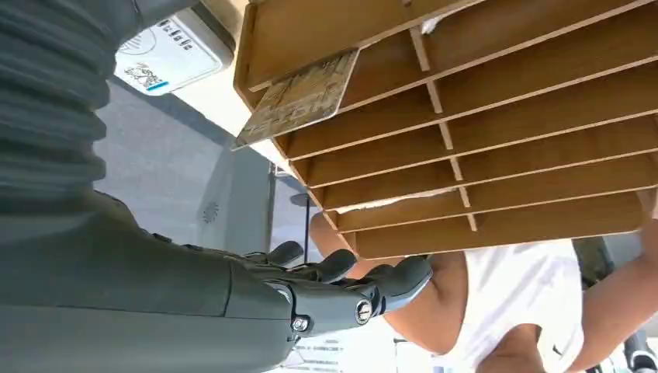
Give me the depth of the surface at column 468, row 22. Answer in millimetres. 166mm.
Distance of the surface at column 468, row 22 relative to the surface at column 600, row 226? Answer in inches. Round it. 6in.
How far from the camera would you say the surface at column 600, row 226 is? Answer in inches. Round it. 8in.
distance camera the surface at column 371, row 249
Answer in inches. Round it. 11in.
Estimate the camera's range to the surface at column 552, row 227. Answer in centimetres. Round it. 23cm.
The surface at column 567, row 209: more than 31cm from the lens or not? No.
